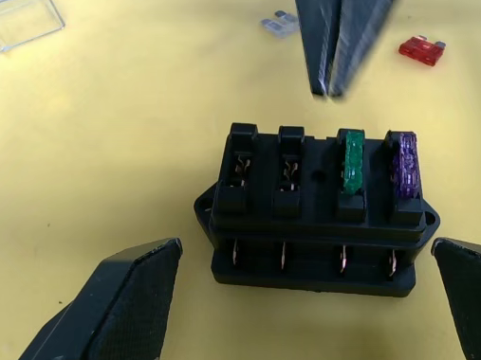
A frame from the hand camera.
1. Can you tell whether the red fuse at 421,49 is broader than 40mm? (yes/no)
no
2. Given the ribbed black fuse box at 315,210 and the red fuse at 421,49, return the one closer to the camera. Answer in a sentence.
Comparing how far the ribbed black fuse box at 315,210 and the red fuse at 421,49 are from the camera, the nearer is the ribbed black fuse box.
